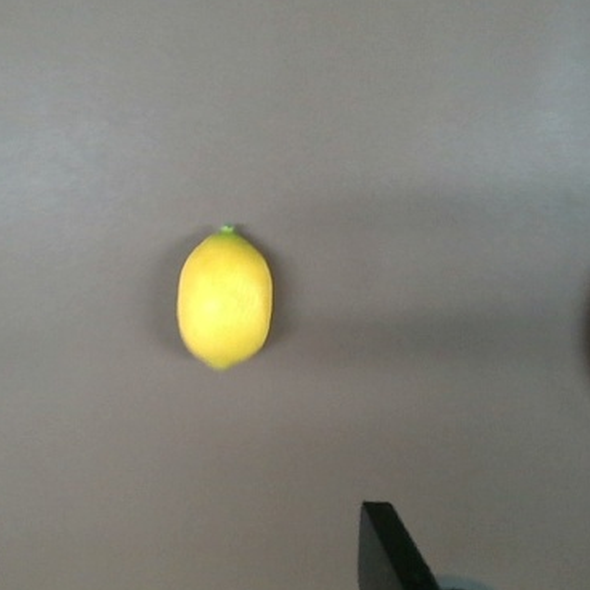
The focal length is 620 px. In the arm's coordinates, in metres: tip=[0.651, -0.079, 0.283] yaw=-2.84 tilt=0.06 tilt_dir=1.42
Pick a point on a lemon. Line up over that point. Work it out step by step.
Lemon: at (223, 302)
Where the gripper would land: (209, 343)
Error right in the picture ≈ 0.010 m
Error up in the picture ≈ 0.027 m
Picture right, in the arm's axes = (cos(yaw), sin(yaw)) = (cos(-2.84), sin(-2.84)) = (-0.955, -0.297)
Picture up, in the arm's axes = (-sin(yaw), cos(yaw)) = (0.297, -0.955)
Move = error right · picture right + error up · picture up = 0.010 · (-0.955, -0.297) + 0.027 · (0.297, -0.955) = (-0.002, -0.029) m
New position = tip + move = (0.651, -0.079) + (-0.002, -0.029) = (0.649, -0.108) m
Distance to move = √((-0.002)² + (-0.029)²) = 0.029 m
Lined up before the move (within 0.02 m)? 0.029 ≥ 0.02, so no
